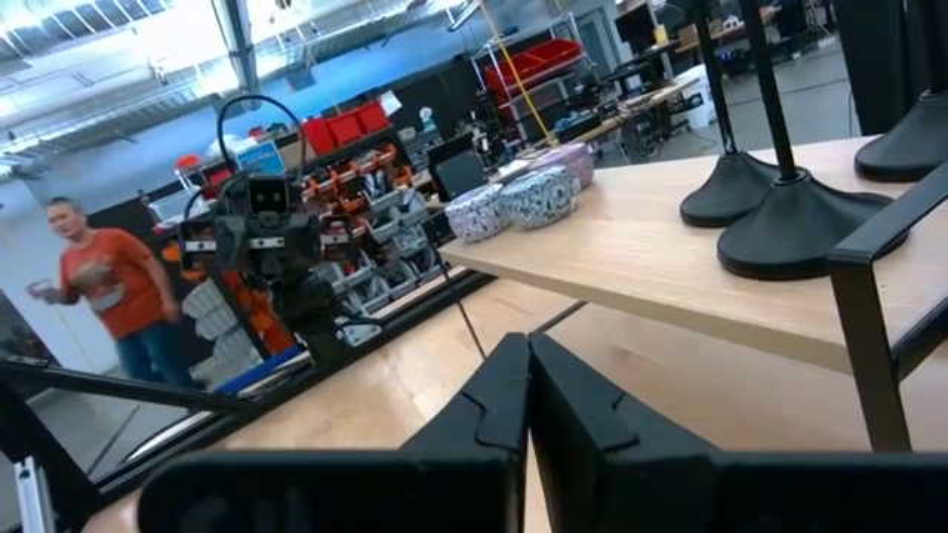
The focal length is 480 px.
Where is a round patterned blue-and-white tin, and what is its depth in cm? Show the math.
Location: (541, 200)
Endpoints: (506, 210), (577, 186)
Size in pixels = √((577 - 506)² + (210 - 186)²) = 75 px
Real size ≈ 6.4 cm
Depth = focal length · real size / size in pixels = 480 · 6.4 / 75 = 41.0 cm
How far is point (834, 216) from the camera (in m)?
0.184
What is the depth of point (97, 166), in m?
4.139
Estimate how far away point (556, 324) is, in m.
0.567
